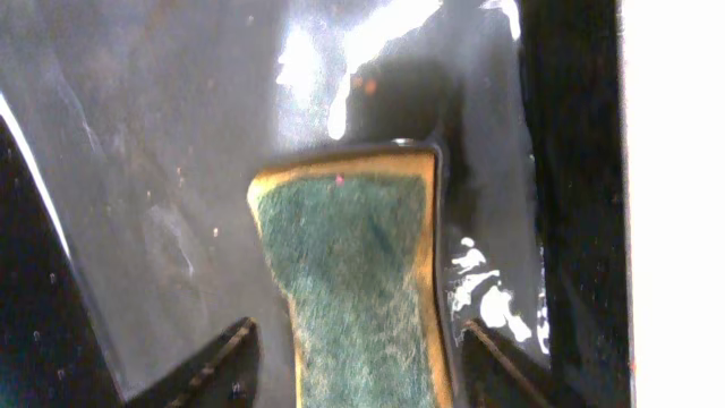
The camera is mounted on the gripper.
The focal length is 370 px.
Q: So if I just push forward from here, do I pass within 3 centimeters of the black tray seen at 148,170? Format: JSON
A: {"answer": false}
